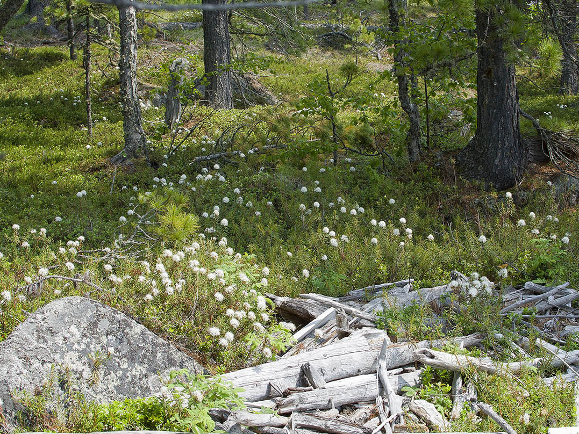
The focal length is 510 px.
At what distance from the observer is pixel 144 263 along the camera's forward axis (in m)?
4.87

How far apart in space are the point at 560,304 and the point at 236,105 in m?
10.5

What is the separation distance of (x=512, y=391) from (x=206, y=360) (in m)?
2.32

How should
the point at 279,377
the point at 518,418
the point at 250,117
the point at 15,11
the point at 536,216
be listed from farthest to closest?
the point at 15,11
the point at 250,117
the point at 536,216
the point at 279,377
the point at 518,418

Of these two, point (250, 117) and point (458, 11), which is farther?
point (250, 117)

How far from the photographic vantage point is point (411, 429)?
10.8 ft

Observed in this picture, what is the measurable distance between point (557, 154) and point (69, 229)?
756 cm

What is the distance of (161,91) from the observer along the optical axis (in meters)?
13.2

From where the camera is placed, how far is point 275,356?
4154 mm

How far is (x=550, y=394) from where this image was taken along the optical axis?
11.2 ft

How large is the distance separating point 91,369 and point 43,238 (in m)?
2.85

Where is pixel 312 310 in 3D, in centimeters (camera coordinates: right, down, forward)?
(22, 89, 483)

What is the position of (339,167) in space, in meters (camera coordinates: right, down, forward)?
(0.89, -0.87, 9.04)

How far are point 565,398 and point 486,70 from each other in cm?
573

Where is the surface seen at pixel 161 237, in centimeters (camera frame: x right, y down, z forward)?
(-151, 24, 602)

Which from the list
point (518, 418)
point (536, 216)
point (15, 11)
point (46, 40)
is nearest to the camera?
point (518, 418)

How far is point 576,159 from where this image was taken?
842 centimetres

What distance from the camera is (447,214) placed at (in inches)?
290

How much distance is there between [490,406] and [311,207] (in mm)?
4385

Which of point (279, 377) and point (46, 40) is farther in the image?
point (46, 40)

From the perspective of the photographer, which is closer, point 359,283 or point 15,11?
point 359,283

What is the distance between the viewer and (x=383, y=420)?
3.43 meters

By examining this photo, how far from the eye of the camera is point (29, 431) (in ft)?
10.4
